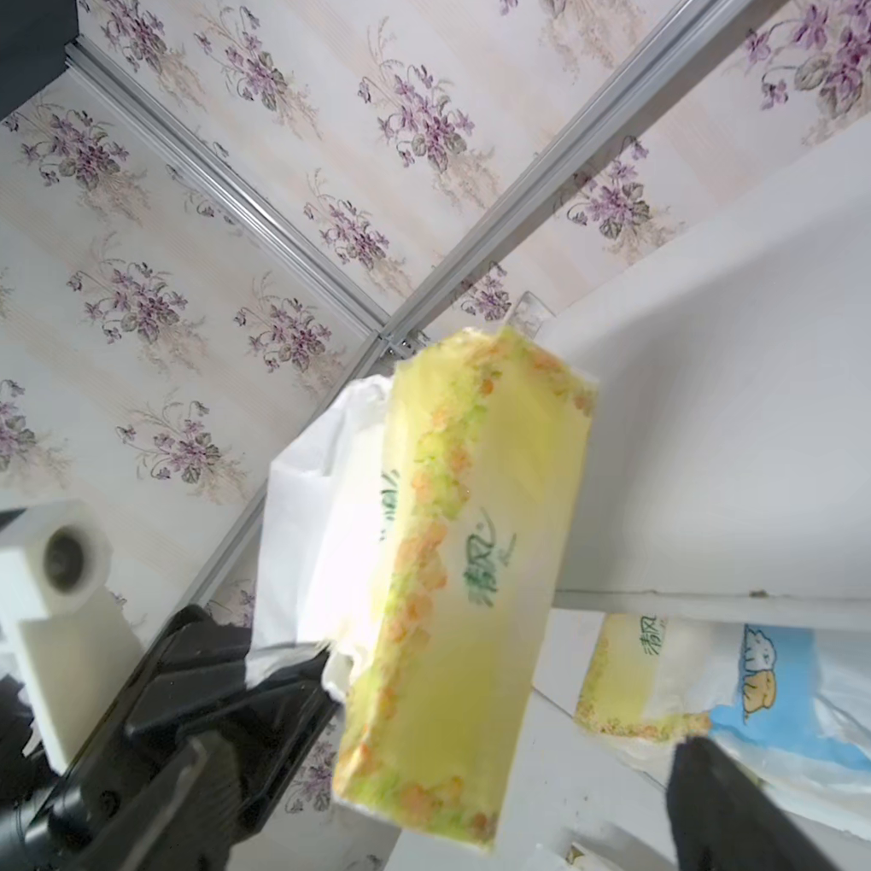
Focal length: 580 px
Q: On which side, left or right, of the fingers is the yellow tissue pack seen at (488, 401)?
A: right
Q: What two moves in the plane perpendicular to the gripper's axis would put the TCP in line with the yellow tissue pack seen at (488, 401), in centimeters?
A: right 1.2, then up 2.4
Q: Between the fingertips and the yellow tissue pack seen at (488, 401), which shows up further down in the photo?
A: the fingertips
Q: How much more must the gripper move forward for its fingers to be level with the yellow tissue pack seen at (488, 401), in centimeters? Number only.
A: 8.6
